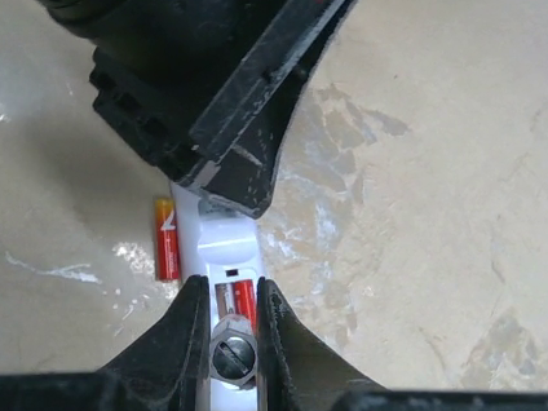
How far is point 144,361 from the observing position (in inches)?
3.28

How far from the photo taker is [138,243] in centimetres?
26.6

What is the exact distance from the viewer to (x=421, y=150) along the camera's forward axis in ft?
1.18

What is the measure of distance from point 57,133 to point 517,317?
0.33m

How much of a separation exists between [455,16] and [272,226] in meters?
0.23

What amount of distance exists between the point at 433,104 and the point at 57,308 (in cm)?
28.2

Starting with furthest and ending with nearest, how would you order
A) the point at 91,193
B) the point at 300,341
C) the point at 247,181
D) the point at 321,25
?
the point at 91,193 → the point at 247,181 → the point at 321,25 → the point at 300,341

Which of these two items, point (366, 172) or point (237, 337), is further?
point (366, 172)

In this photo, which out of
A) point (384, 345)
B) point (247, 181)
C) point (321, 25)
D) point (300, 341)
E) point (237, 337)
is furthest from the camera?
point (384, 345)

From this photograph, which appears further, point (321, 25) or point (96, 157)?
point (96, 157)

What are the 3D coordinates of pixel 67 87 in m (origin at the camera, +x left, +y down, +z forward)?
(0.109, -0.063, 0.265)

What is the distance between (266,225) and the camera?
0.30 m

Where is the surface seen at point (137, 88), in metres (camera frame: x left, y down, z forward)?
(0.049, -0.042, 0.182)

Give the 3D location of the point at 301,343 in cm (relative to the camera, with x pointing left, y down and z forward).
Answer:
(-0.5, 2.6, 9.5)

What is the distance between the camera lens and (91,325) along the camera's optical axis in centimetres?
24.9

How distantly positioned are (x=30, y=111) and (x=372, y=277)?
8.69 inches

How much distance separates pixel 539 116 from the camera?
0.42 meters

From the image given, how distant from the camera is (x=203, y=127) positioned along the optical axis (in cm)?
16.5

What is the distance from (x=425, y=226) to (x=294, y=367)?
285mm

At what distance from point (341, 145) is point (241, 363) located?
229mm

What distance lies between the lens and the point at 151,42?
15.4 centimetres

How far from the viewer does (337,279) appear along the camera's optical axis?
313 mm
